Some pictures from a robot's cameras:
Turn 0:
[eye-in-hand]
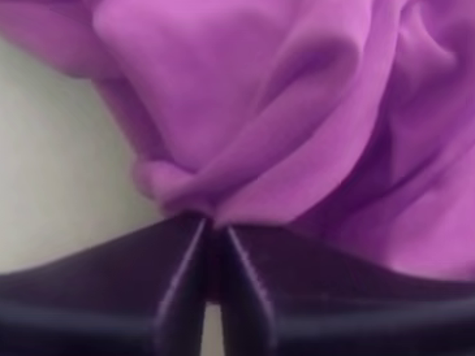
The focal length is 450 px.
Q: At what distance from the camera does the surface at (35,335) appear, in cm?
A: 3.9
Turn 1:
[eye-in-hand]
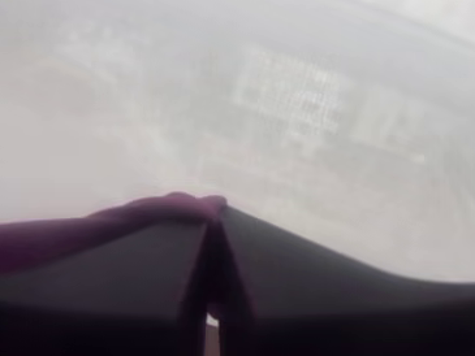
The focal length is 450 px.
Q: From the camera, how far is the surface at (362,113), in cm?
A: 36.6
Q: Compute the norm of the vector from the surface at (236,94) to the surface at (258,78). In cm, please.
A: 2.4
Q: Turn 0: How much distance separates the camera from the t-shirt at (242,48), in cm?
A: 10.5
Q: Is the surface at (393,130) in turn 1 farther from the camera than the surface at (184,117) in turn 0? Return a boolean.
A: True
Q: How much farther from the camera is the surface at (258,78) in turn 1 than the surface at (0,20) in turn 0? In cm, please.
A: 21.6
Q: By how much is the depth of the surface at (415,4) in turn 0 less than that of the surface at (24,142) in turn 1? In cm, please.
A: 29.1
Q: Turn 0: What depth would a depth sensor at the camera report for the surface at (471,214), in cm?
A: 10.9
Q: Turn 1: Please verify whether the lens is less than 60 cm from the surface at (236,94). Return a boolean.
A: True
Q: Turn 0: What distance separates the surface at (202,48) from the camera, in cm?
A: 10.5
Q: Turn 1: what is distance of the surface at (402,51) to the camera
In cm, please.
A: 33.4
